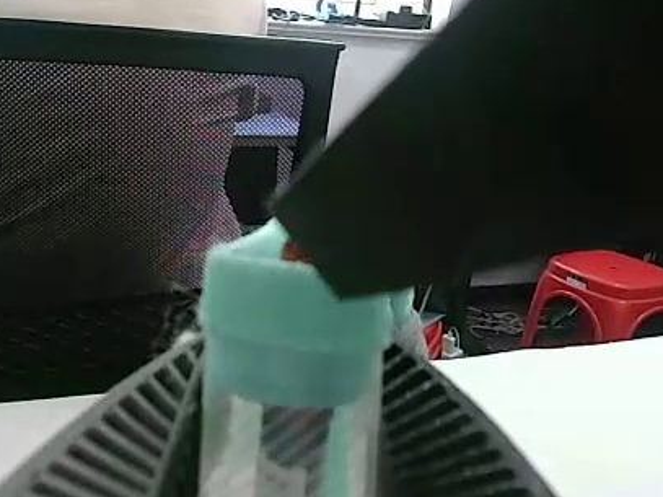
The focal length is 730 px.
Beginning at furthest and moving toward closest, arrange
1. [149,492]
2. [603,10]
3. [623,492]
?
[623,492], [149,492], [603,10]

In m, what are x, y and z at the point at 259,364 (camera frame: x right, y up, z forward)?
(-0.010, -0.016, 0.100)

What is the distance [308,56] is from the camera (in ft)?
2.11

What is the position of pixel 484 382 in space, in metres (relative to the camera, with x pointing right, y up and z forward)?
(0.110, -0.096, 0.553)

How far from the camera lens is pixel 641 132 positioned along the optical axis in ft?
0.18

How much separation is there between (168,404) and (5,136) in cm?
60.7

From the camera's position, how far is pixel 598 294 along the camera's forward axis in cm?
201.6

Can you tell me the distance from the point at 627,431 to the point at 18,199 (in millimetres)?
538

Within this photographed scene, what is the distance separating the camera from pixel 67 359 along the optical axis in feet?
2.34

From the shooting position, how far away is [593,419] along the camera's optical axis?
510 millimetres

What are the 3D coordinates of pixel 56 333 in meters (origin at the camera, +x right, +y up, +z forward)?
(-0.269, -0.083, 0.710)

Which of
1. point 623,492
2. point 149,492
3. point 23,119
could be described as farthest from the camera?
point 23,119

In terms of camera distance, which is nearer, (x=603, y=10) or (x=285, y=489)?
(x=603, y=10)

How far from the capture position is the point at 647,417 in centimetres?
51.7

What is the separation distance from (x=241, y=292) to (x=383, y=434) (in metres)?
0.03

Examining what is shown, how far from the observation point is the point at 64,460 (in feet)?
0.31

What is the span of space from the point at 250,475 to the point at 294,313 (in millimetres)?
23

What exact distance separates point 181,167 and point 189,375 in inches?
24.08

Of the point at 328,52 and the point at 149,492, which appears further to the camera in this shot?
the point at 328,52

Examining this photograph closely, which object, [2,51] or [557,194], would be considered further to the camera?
[2,51]

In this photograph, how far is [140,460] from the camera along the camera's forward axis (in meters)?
0.10

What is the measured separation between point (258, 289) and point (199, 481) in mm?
31

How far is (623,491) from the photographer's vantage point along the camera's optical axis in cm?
43.3
